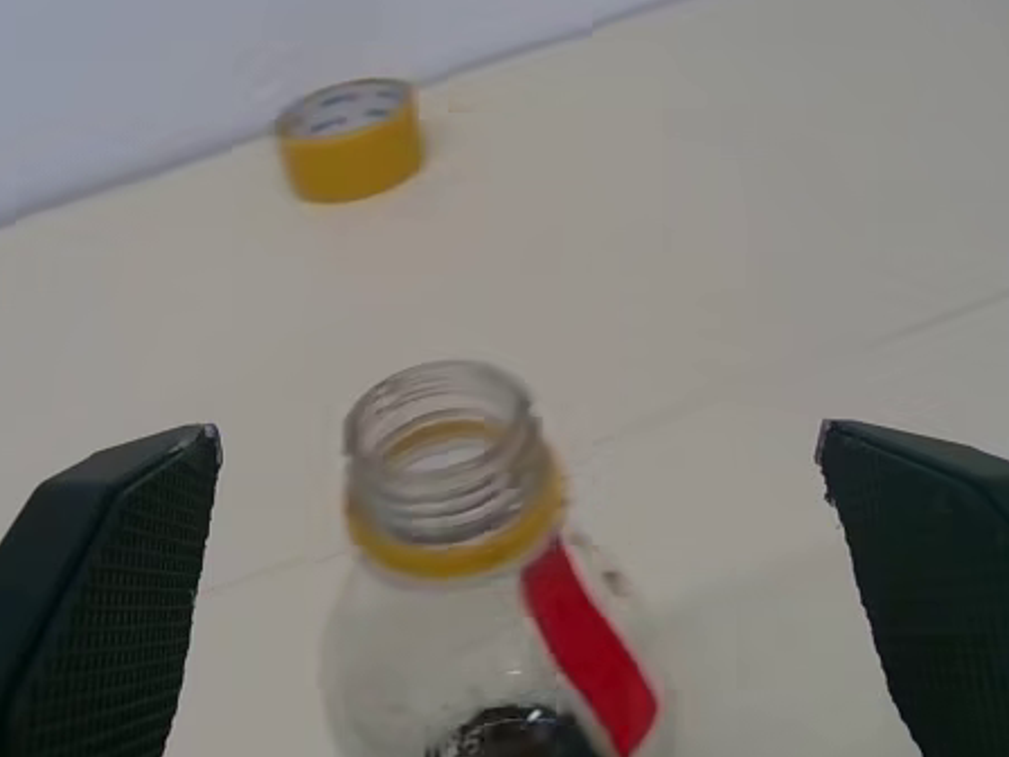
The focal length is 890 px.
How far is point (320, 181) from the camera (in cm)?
52.9
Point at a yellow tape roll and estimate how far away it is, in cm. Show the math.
Position in the image: (350, 140)
Edges: (283, 156), (417, 126)
Apparent size = √((417 - 283)² + (156 - 126)²) = 137 px
Actual size ≈ 8.3 cm
Depth = focal length · actual size / apparent size = 890 · 8.3 / 137 = 53.9 cm
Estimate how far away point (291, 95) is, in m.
0.633
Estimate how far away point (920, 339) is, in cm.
32.1
